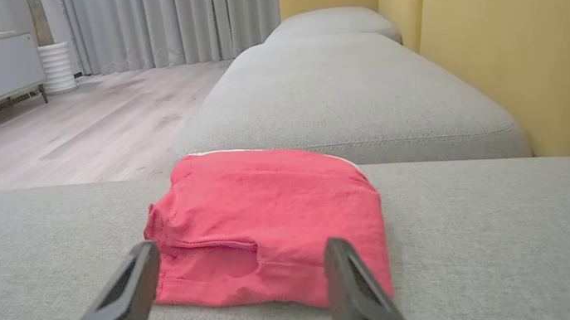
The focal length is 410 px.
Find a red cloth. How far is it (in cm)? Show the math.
Pixel: (252, 210)
Endpoints: (145, 228), (383, 228)
Size in the image = 383 - 145 = 238 px
Real size ≈ 15.3 cm
Depth = focal length × real size / size in the image = 410 × 15.3 / 238 = 26.4 cm
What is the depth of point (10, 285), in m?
0.300
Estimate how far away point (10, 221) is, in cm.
40.6
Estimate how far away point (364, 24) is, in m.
1.707
